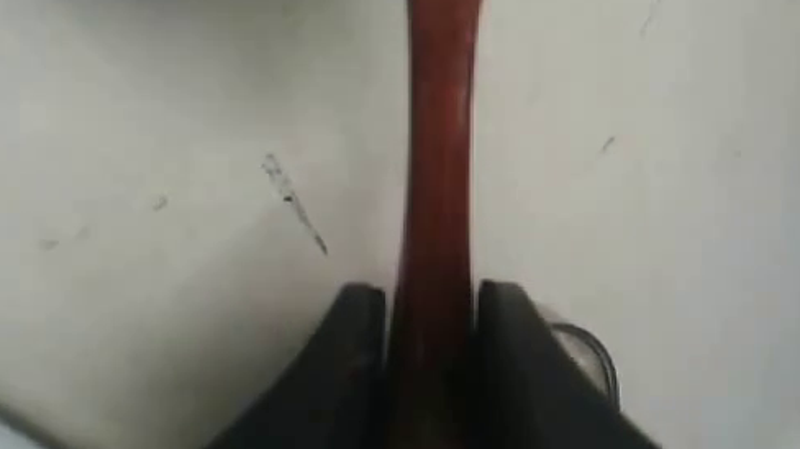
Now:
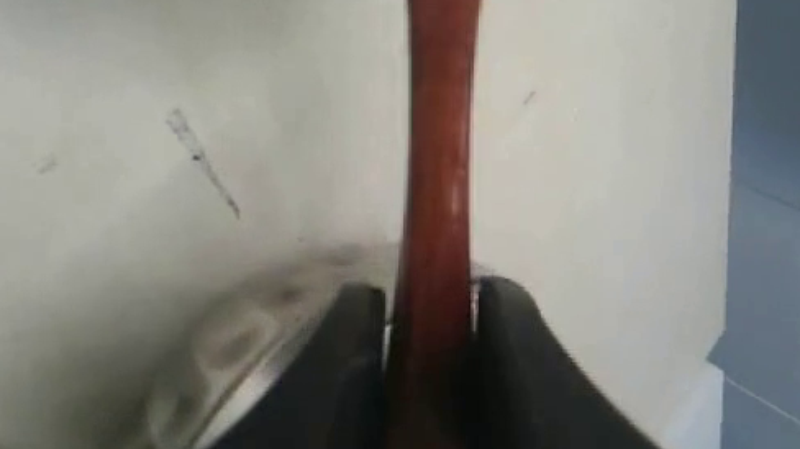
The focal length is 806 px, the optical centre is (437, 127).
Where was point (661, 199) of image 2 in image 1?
[749, 247]
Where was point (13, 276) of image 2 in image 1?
[131, 302]
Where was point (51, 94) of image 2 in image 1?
[166, 142]
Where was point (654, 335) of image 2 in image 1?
[749, 388]
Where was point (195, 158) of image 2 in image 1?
[287, 198]
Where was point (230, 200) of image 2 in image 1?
[318, 239]
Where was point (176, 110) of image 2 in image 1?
[269, 155]
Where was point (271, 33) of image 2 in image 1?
[355, 87]
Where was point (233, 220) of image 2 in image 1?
[321, 257]
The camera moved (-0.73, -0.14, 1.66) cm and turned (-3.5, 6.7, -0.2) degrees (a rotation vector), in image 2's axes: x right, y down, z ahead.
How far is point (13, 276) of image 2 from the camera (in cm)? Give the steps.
Same point in image 1: (131, 302)
Lens distortion: small
With the camera's turn undone = (131, 302) rotated by (3.5, -6.7, 0.2) degrees = (21, 258)
Disparity in y = 258 - 276 = -18 px
Pixels from centre = 258 - 127 = 131 px
Depth = (focal length * move down - pixels from centre * move ahead) / disparity = (806 * (-0.14) - 131 * 1.66) / (-18) = (-112.84 - 217.46) / (-18) = -330.3 / (-18) = 18.4 cm
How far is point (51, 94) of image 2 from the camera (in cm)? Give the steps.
Same point in image 1: (166, 142)
Lens distortion: small
With the camera's turn undone = (166, 142) rotated by (3.5, -6.7, 0.2) degrees = (56, 91)
Disparity in x = 56 - 51 = 5 px, too small to triangulate
Estimated depth: about 17.1 cm
